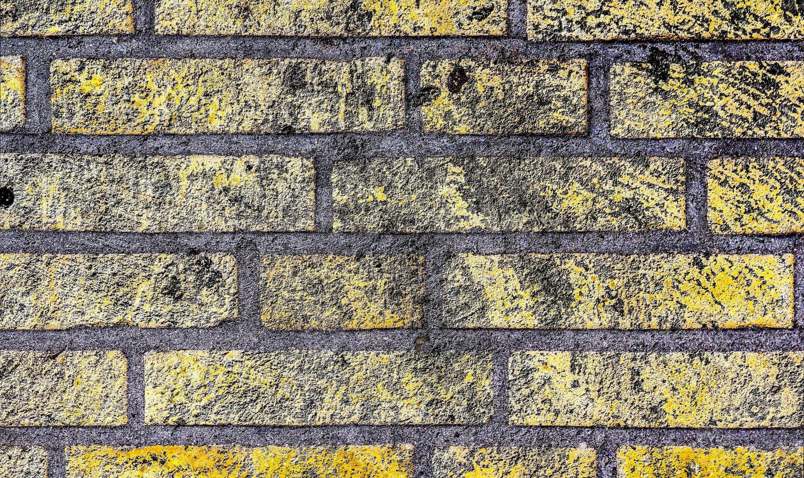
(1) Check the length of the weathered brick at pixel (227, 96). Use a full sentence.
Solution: The real-world length of the weathered brick at pixel (227, 96) comes to approximately 8.7 inches.
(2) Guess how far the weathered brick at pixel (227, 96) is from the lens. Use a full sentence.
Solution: In camera coordinates, the weathered brick at pixel (227, 96) has a depth of 13.7 inches.
